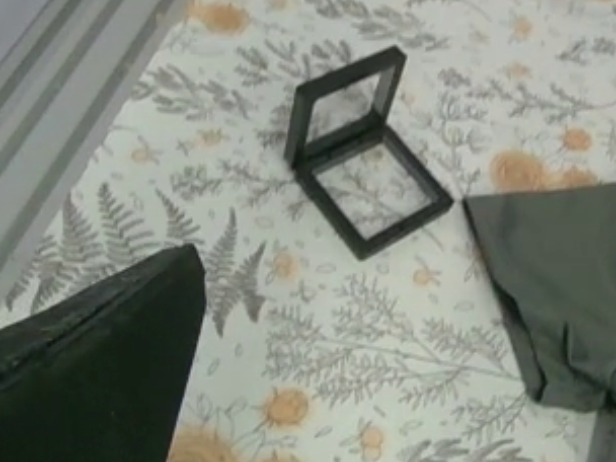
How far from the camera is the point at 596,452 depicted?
451 mm

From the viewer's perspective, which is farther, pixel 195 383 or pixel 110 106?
pixel 110 106

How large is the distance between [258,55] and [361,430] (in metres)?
0.26

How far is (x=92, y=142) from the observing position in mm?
530

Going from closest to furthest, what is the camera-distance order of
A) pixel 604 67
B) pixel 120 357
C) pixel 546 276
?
pixel 120 357
pixel 546 276
pixel 604 67

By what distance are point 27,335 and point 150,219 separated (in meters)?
0.40

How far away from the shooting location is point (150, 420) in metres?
0.13

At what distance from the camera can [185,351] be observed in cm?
14.6

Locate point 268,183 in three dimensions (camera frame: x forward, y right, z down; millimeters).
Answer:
(522, -21, -29)

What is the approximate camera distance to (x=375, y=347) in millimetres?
472

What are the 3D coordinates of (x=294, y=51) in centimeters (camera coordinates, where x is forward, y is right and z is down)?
(57.9, -0.7, -11.9)

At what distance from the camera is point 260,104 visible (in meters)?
0.55

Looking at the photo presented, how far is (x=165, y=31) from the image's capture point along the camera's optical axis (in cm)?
58.2

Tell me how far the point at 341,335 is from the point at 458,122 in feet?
0.56

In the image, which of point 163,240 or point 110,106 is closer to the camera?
point 163,240

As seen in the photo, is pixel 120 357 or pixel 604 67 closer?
pixel 120 357

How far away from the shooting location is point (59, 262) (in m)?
0.48

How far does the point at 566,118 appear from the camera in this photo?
1.879 ft

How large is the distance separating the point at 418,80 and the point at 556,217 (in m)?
0.13

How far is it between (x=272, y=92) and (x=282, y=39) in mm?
47

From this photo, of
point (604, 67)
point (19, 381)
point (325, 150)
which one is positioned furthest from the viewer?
point (604, 67)

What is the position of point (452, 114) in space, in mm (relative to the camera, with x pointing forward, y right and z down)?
(564, 96, -77)
